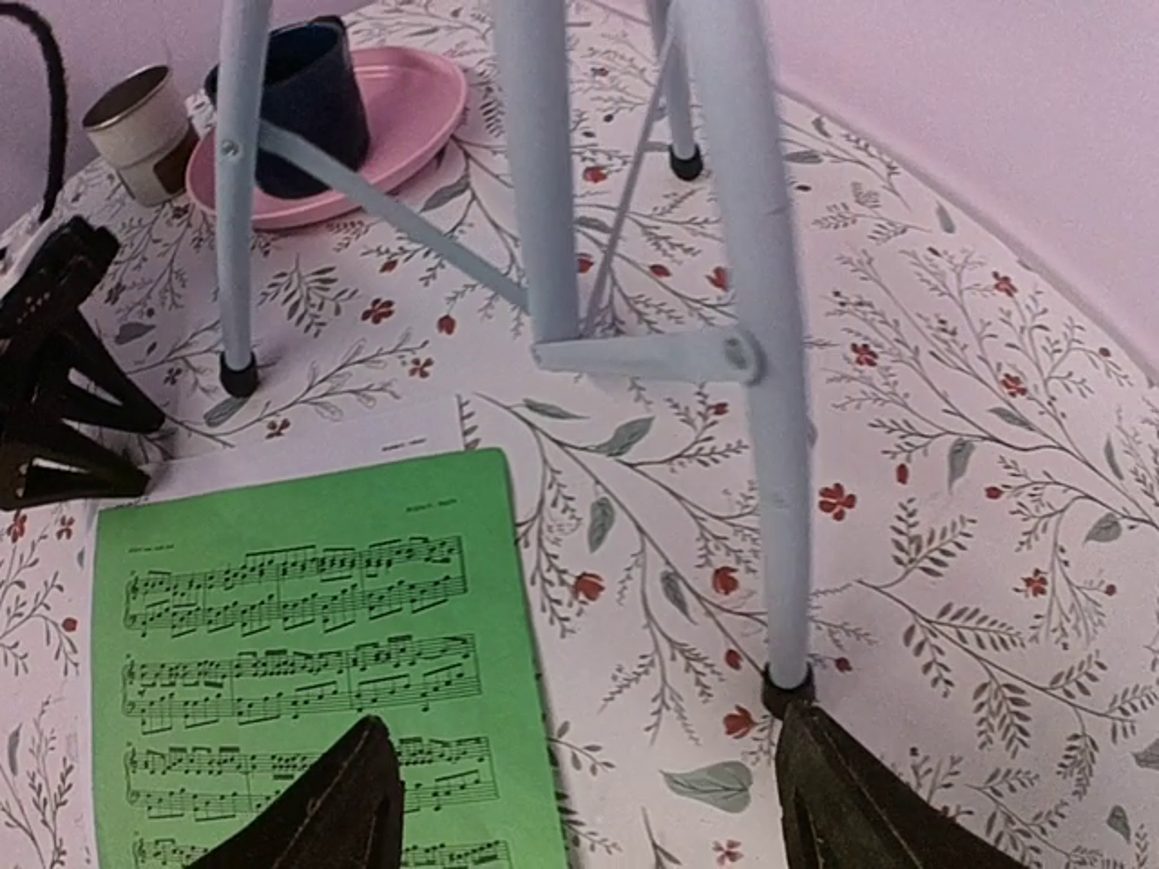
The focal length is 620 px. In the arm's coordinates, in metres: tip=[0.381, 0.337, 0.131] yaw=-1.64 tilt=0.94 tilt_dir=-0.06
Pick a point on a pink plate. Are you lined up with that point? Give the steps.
Pink plate: at (411, 89)
Where the gripper would land, going straight down: (597, 744)
Offset right in the picture: about -0.118 m
Offset up in the picture: about 0.402 m
Picture right, in the arm's axes = (cos(yaw), sin(yaw)) = (cos(-1.64), sin(-1.64)) = (-0.069, -0.998)
Picture up, in the arm's axes = (-sin(yaw), cos(yaw)) = (0.998, -0.069)
Move = offset right * picture right + offset up * picture up = -0.118 * (-0.069, -0.998) + 0.402 * (0.998, -0.069) = (0.409, 0.090) m
Goal = tip + move = (0.381, 0.337) + (0.409, 0.090) = (0.790, 0.427) m
Distance to move = sqrt(0.409^2 + 0.090^2) = 0.419 m
Lined up (within 0.02 m)? 0.419 >= 0.02, so no
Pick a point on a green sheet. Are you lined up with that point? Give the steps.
Green sheet: at (267, 614)
Where the gripper would land, going straight down: (597, 744)
Offset right in the picture: about -0.135 m
Offset up in the picture: about 0.046 m
Picture right, in the arm's axes = (cos(yaw), sin(yaw)) = (cos(-1.64), sin(-1.64)) = (-0.069, -0.998)
Picture up, in the arm's axes = (-sin(yaw), cos(yaw)) = (0.998, -0.069)
Move = offset right * picture right + offset up * picture up = -0.135 * (-0.069, -0.998) + 0.046 * (0.998, -0.069) = (0.055, 0.132) m
Goal = tip + move = (0.381, 0.337) + (0.055, 0.132) = (0.436, 0.469) m
Distance to move = sqrt(0.055^2 + 0.132^2) = 0.143 m
Lined up (within 0.02 m)? 0.143 >= 0.02, so no
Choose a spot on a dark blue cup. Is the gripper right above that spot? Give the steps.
Dark blue cup: at (312, 98)
Where the gripper would land, going straight down: (597, 744)
Offset right in the picture: about -0.146 m
Offset up in the picture: about 0.302 m
Picture right, in the arm's axes = (cos(yaw), sin(yaw)) = (cos(-1.64), sin(-1.64)) = (-0.069, -0.998)
Picture up, in the arm's axes = (-sin(yaw), cos(yaw)) = (0.998, -0.069)
Move = offset right * picture right + offset up * picture up = -0.146 * (-0.069, -0.998) + 0.302 * (0.998, -0.069) = (0.311, 0.125) m
Goal = tip + move = (0.381, 0.337) + (0.311, 0.125) = (0.692, 0.462) m
Distance to move = sqrt(0.311^2 + 0.125^2) = 0.335 m
Lined up (within 0.02 m)? 0.335 >= 0.02, so no
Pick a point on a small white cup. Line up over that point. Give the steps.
Small white cup: at (138, 127)
Where the gripper would land, going straight down: (597, 744)
Offset right in the picture: about -0.292 m
Offset up in the picture: about 0.330 m
Picture right, in the arm's axes = (cos(yaw), sin(yaw)) = (cos(-1.64), sin(-1.64)) = (-0.069, -0.998)
Picture up, in the arm's axes = (-sin(yaw), cos(yaw)) = (0.998, -0.069)
Move = offset right * picture right + offset up * picture up = -0.292 * (-0.069, -0.998) + 0.330 * (0.998, -0.069) = (0.349, 0.269) m
Goal = tip + move = (0.381, 0.337) + (0.349, 0.269) = (0.730, 0.606) m
Distance to move = sqrt(0.349^2 + 0.269^2) = 0.441 m
Lined up already (within 0.02 m)? 0.441 >= 0.02, so no
